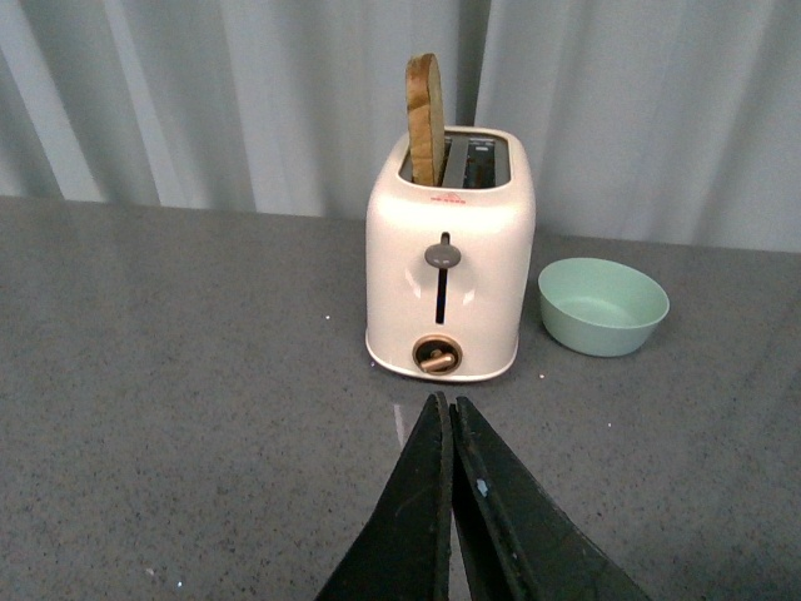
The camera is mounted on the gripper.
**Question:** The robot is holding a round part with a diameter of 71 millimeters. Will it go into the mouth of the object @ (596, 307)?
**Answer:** yes

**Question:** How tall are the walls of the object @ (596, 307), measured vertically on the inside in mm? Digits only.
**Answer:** 43

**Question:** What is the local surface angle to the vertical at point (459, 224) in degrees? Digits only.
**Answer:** 38

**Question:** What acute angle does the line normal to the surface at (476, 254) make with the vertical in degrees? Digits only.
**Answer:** 85

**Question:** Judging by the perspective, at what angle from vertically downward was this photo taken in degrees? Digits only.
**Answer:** 58

